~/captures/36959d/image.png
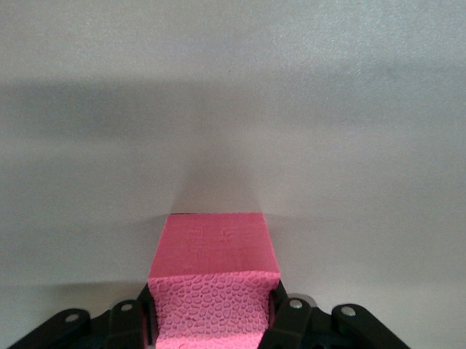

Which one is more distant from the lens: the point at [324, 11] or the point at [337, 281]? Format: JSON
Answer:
{"result": "point at [337, 281]"}
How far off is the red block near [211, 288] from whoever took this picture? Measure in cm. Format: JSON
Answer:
{"result_cm": 12.4}
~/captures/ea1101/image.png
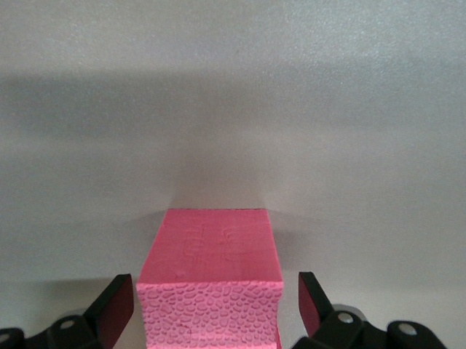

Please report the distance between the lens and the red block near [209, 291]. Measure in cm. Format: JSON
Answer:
{"result_cm": 11.2}
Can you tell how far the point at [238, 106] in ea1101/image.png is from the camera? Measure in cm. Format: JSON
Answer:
{"result_cm": 14.5}
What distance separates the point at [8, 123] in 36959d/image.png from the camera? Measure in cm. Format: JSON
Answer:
{"result_cm": 15.6}
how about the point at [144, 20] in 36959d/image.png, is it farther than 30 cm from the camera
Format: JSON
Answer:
{"result": false}
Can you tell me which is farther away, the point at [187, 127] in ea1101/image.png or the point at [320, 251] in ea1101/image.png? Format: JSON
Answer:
{"result": "point at [320, 251] in ea1101/image.png"}
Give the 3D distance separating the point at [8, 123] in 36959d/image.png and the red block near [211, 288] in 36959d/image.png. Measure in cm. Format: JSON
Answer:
{"result_cm": 14.4}
